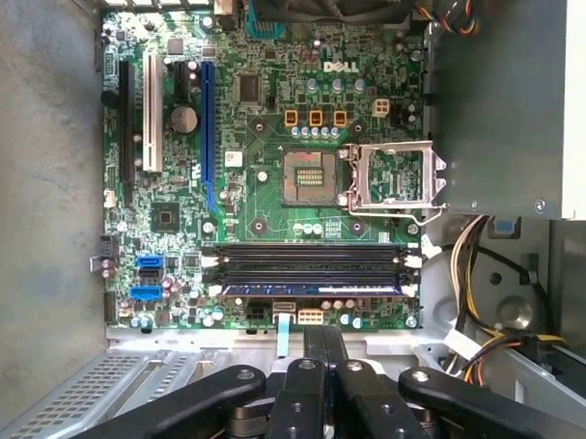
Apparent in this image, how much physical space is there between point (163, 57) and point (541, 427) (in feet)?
1.008

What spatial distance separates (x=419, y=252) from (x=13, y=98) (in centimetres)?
27.1

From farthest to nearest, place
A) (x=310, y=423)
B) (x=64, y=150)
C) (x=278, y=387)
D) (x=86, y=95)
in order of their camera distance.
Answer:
(x=86, y=95), (x=64, y=150), (x=278, y=387), (x=310, y=423)

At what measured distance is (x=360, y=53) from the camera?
0.950ft

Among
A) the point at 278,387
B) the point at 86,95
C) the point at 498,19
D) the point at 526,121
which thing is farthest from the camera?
the point at 86,95

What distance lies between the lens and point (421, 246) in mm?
299

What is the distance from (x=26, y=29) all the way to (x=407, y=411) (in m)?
0.268

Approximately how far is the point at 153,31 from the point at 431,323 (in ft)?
1.037

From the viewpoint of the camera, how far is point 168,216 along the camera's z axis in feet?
0.965

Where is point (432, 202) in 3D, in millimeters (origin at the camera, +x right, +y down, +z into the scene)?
(99, -12, 269)

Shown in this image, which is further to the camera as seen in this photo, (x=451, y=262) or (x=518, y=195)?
(x=451, y=262)

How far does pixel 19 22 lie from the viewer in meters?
0.211

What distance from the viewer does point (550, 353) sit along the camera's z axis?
254mm

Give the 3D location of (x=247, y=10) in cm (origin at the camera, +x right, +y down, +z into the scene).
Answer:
(-3.4, -15.6, 28.3)

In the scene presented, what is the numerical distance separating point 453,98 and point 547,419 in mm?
220

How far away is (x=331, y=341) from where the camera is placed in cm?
14.8

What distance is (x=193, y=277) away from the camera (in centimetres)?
29.7

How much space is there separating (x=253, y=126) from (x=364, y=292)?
0.148 meters

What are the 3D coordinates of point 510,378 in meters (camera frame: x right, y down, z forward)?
(0.144, 0.106, 0.250)

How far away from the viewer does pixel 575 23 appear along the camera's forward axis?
14.7 centimetres

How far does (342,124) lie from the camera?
0.285m

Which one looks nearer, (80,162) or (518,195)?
(518,195)
